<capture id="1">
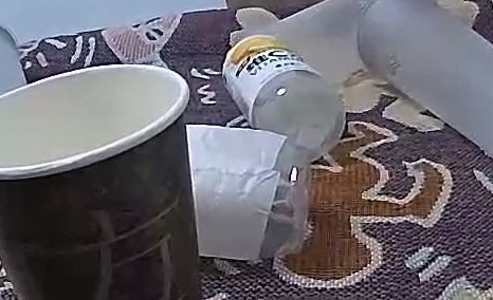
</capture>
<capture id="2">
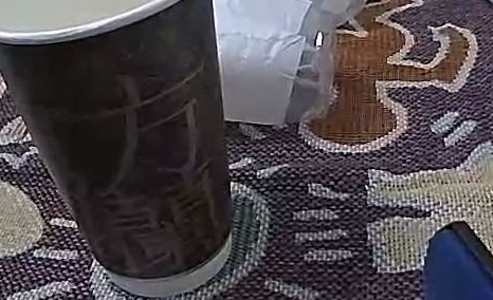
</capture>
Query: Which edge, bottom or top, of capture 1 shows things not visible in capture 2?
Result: Top.
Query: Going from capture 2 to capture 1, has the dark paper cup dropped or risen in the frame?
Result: Dropped.
